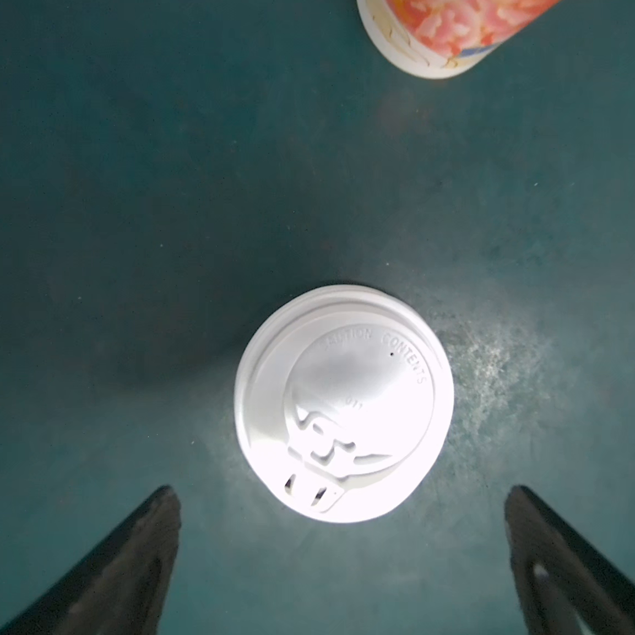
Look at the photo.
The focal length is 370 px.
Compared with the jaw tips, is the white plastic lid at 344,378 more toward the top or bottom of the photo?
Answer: top
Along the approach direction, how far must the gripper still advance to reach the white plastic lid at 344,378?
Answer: 5.4 centimeters
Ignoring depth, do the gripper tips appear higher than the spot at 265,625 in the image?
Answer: yes
